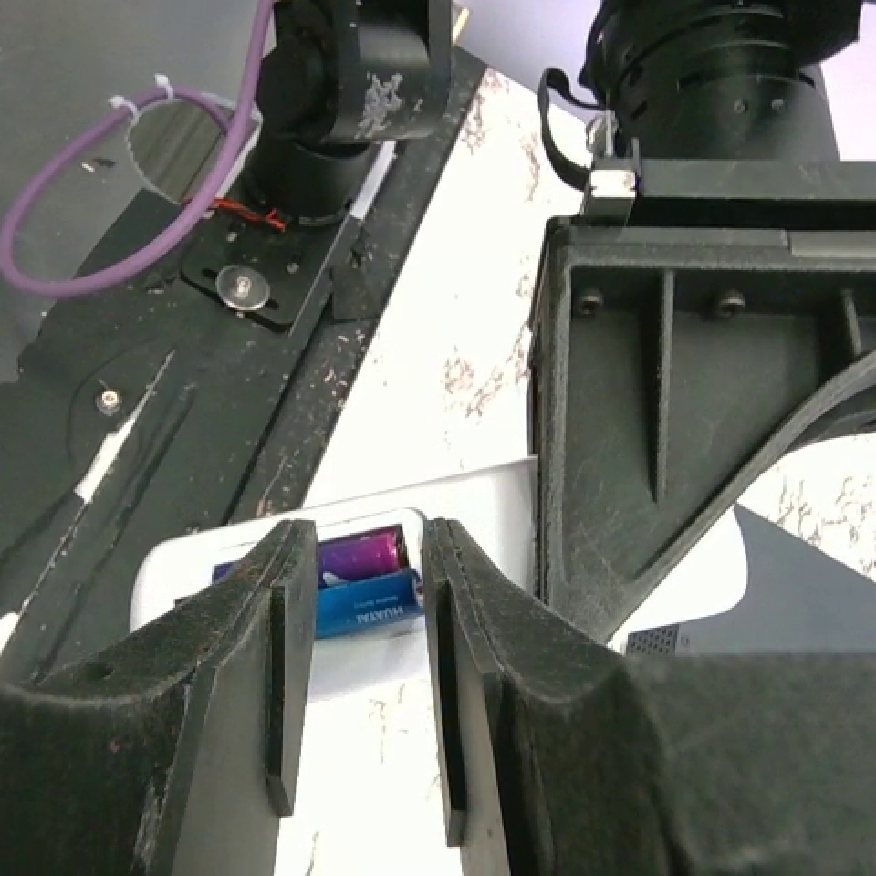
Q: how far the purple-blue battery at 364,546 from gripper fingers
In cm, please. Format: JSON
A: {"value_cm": 1.1}
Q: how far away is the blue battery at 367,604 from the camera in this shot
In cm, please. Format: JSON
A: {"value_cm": 15.3}
